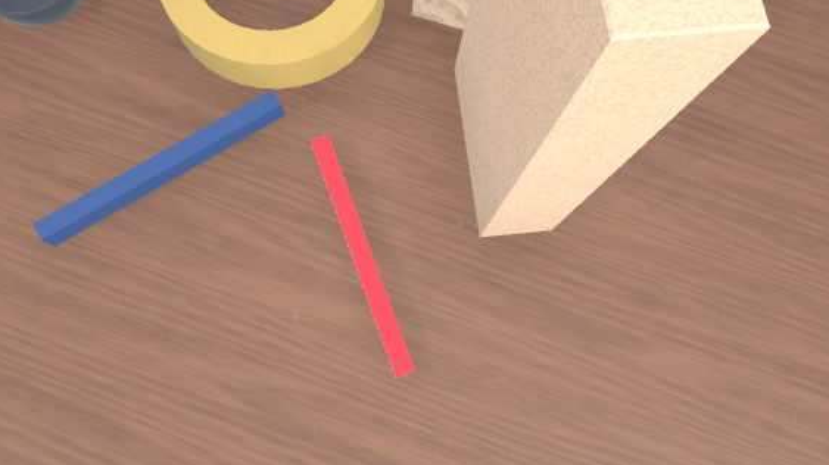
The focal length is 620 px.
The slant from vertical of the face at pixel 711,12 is 90 degrees.
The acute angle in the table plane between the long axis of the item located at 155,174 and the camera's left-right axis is 34 degrees.
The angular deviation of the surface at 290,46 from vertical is 90 degrees.
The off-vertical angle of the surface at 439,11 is 0 degrees.
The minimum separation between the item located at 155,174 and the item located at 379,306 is 0.021 meters.
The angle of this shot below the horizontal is 75 degrees.
